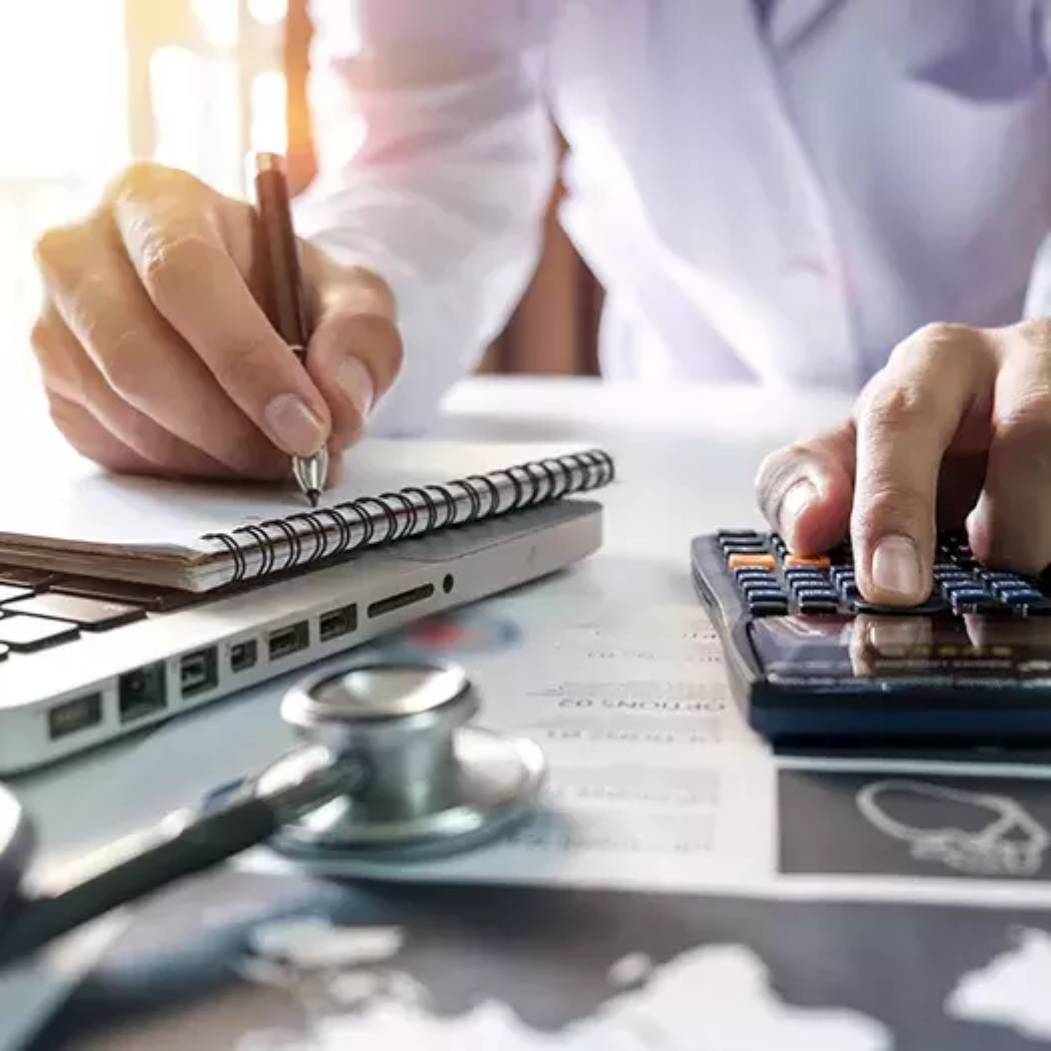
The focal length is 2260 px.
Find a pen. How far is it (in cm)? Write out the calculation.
Position in the image: (287, 289)
Edges: (267, 153), (315, 506)
Apparent span = sqrt((315 - 267)^2 + (506 - 153)^2) = 356 px
Actual span ≈ 11.3 cm
Distance = focal length * actual span / apparent span = 2260 * 11.3 / 356 = 71.7 cm
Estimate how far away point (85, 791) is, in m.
0.484
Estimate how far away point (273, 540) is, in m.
0.562
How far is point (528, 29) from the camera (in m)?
1.026
